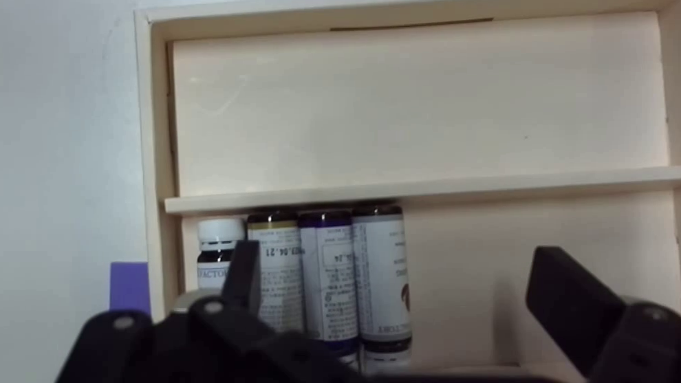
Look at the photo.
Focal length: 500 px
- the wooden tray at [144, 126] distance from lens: 216 millimetres.
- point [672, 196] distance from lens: 257 millimetres.
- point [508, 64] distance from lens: 256 millimetres.
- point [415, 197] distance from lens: 228 millimetres.
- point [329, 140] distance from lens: 247 millimetres.
